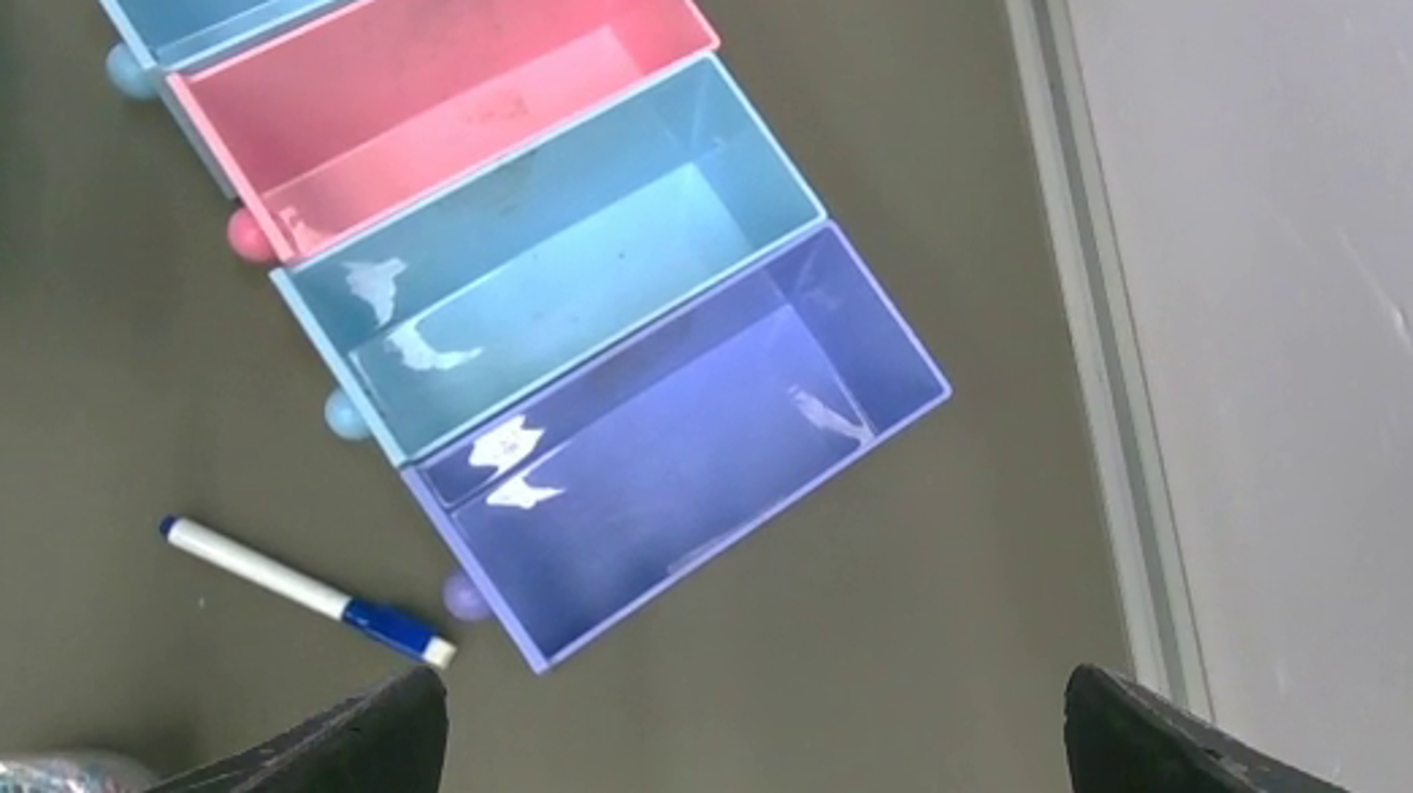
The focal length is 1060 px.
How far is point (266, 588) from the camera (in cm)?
38.0
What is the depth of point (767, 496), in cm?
41.7
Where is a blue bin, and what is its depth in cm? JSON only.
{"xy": [450, 309], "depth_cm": 40.8}
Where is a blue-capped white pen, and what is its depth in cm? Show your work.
Pixel: (396, 629)
Endpoints: (162, 520), (451, 656)
Apparent size = sqrt((451 - 162)^2 + (656 - 520)^2) = 319 px
True size: about 11.4 cm
Distance from the camera = focal length * true size / apparent size = 1060 * 11.4 / 319 = 37.9 cm
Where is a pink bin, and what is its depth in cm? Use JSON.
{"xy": [439, 74], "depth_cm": 40.8}
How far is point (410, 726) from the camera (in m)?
0.133
